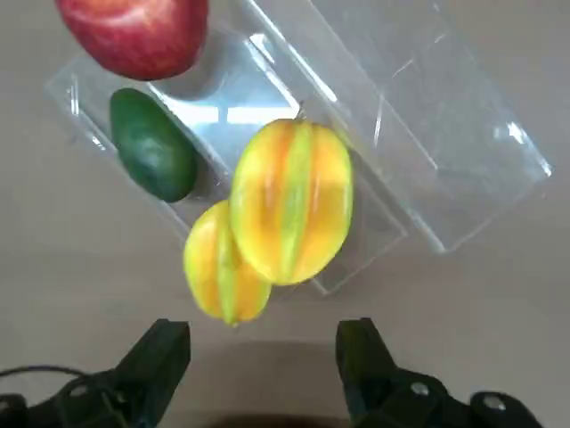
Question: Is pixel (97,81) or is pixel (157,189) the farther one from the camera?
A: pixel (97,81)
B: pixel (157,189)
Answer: A: pixel (97,81)

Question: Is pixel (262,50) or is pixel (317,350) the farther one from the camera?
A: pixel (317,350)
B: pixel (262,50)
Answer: A: pixel (317,350)

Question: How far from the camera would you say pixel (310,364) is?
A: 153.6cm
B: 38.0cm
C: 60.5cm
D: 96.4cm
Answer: B: 38.0cm

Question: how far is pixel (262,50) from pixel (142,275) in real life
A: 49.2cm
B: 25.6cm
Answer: B: 25.6cm

